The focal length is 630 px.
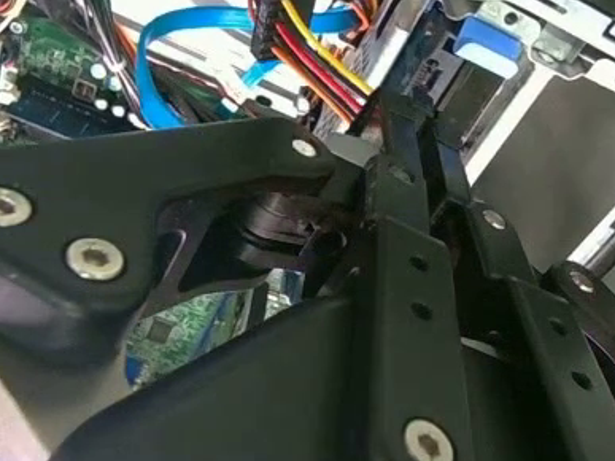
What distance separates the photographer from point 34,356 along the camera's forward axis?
7.4cm

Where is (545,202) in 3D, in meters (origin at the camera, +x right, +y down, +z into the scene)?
(0.097, -0.011, 0.249)

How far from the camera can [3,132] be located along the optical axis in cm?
34.7

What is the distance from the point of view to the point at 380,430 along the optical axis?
0.219 ft

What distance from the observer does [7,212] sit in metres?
0.075

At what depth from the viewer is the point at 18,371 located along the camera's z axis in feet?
0.235

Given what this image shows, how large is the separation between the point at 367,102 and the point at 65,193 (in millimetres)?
92

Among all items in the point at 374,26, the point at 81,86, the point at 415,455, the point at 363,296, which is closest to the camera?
the point at 415,455

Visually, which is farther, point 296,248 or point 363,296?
point 296,248

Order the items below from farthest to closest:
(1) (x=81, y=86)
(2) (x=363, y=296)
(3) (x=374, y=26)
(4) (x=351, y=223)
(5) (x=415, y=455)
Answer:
(1) (x=81, y=86) → (3) (x=374, y=26) → (4) (x=351, y=223) → (2) (x=363, y=296) → (5) (x=415, y=455)

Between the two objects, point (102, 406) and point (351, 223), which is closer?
point (102, 406)

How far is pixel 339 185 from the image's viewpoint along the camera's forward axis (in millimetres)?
119

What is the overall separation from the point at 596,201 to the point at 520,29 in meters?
0.074

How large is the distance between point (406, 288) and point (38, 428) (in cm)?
4.7

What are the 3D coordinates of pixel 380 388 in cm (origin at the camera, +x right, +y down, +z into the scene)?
(0.8, 1.7, 7.1)

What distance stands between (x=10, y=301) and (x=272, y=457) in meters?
0.032

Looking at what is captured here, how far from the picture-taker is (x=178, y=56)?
32.8 centimetres

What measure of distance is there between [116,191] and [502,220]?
7.8cm

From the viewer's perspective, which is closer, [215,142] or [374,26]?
[215,142]

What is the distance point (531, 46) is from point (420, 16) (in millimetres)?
31

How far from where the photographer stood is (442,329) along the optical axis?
84 millimetres

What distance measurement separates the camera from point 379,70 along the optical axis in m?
0.177

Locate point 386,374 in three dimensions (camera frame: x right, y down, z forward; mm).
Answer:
(9, 16, 73)
